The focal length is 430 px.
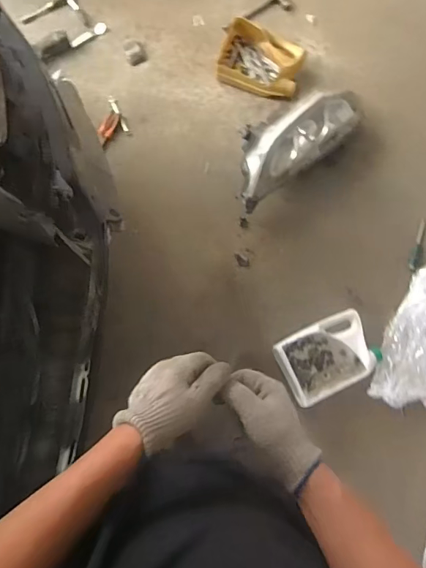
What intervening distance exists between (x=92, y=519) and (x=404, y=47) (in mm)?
1978

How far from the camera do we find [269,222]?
148.2 centimetres

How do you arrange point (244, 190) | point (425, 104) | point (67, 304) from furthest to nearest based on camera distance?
point (425, 104) → point (244, 190) → point (67, 304)

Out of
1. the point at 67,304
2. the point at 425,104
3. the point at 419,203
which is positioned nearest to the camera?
the point at 67,304

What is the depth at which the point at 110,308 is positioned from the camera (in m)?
1.442

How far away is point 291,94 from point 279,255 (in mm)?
567

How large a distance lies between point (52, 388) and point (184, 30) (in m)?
1.407

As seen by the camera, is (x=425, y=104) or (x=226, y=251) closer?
(x=226, y=251)

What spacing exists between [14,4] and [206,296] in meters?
1.273

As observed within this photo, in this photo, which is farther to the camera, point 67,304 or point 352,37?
point 352,37

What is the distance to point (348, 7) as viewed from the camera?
1.719 metres

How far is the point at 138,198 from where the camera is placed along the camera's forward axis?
1.565 meters

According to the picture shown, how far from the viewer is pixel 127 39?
5.361ft

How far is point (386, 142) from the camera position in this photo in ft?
5.226

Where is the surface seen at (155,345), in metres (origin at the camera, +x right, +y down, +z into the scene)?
(-0.185, 0.199, 1.403)

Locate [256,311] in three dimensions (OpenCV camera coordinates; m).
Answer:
(0.146, 0.093, 1.444)

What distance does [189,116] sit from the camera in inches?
64.02

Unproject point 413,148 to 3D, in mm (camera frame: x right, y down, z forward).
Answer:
(744, -502, 1608)

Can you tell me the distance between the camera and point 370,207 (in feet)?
5.059

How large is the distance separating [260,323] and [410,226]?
0.638 metres

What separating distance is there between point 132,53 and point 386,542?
1684 mm

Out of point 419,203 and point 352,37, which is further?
point 352,37

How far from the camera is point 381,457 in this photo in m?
1.582
